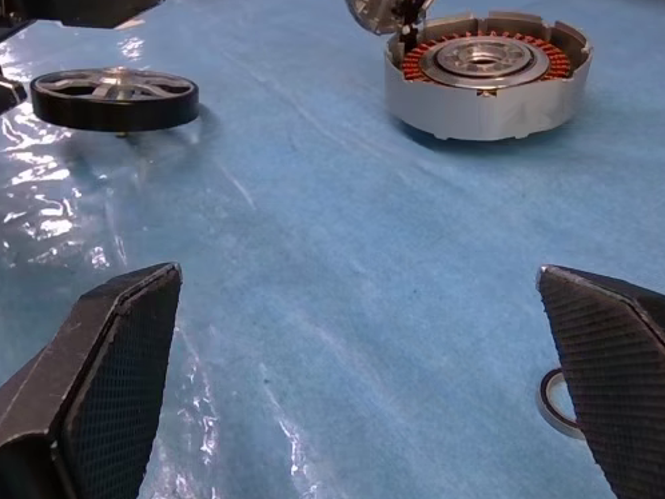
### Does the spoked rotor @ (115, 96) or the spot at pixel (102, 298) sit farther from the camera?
The spoked rotor @ (115, 96) is the more distant one.

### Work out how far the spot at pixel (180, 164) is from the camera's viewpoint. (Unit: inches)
I'd say 10.3 inches.

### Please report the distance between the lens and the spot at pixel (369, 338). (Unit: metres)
I'd say 0.173 metres.

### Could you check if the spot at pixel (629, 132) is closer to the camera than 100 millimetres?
No

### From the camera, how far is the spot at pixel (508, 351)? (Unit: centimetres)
Maybe 16.5 centimetres.

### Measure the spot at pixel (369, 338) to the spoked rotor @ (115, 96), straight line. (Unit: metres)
approx 0.168 metres

